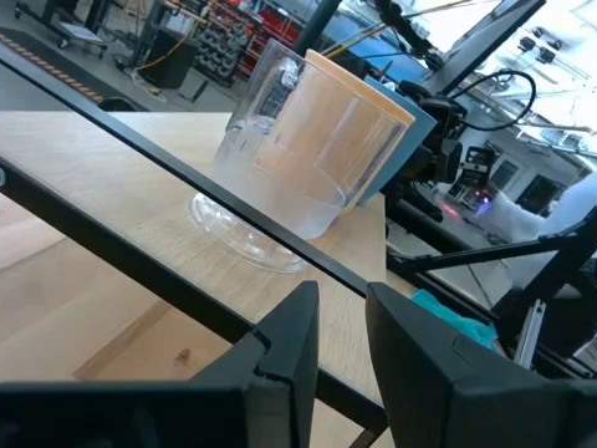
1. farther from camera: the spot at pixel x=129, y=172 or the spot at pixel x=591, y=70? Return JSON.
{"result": "spot at pixel x=591, y=70"}
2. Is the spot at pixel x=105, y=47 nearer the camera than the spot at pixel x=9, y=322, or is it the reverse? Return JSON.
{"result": "spot at pixel x=9, y=322"}
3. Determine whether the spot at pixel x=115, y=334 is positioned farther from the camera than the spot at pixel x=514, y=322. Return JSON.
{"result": false}
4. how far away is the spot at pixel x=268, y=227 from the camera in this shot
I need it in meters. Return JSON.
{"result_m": 0.138}
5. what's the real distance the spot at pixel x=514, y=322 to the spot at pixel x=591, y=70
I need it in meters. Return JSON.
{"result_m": 3.679}
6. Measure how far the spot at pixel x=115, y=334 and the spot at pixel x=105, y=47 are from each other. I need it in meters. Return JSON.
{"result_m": 3.475}
